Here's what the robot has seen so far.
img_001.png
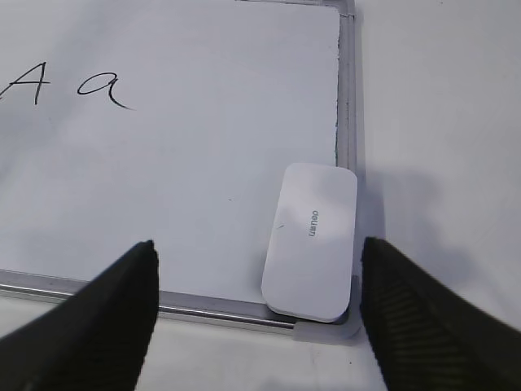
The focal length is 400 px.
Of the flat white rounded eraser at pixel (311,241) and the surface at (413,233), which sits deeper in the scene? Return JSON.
{"estimate": "surface at (413,233)"}
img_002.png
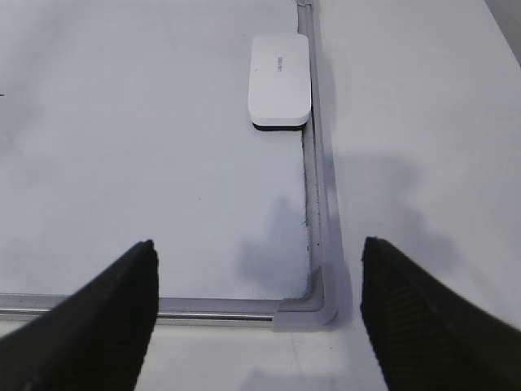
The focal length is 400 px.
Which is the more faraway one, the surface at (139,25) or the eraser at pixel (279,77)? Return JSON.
{"estimate": "surface at (139,25)"}
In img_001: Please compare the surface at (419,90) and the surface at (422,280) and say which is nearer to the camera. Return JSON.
{"estimate": "surface at (422,280)"}
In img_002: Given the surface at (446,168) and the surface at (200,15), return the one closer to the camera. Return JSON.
{"estimate": "surface at (446,168)"}
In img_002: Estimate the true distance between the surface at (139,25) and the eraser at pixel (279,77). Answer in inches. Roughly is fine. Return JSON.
{"estimate_in": 9}
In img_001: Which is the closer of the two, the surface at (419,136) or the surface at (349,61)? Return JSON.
{"estimate": "surface at (419,136)"}
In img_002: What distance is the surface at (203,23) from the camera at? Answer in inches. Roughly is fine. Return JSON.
{"estimate_in": 20}
